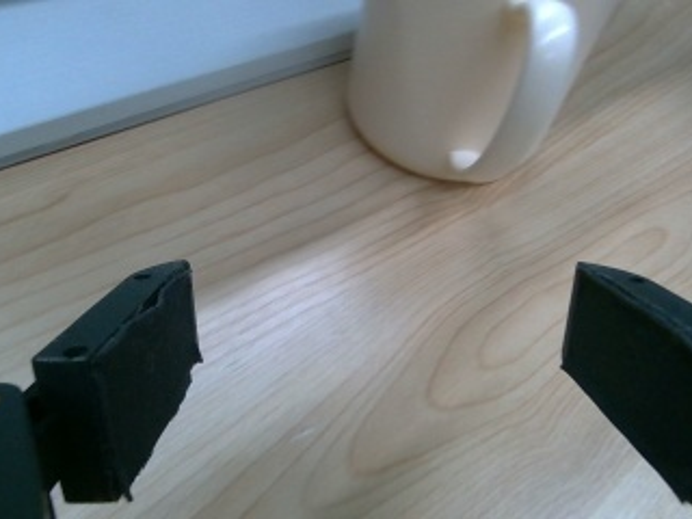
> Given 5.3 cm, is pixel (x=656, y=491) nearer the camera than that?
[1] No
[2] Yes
[1]
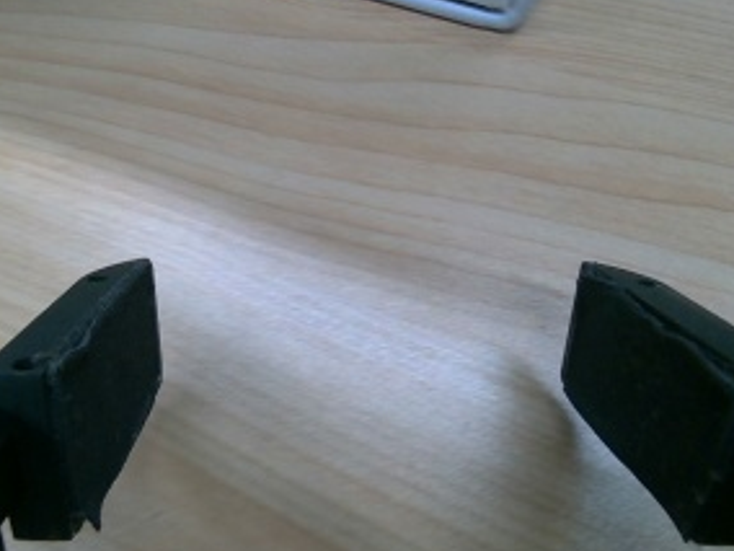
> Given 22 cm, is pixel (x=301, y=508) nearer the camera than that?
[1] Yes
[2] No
[1]
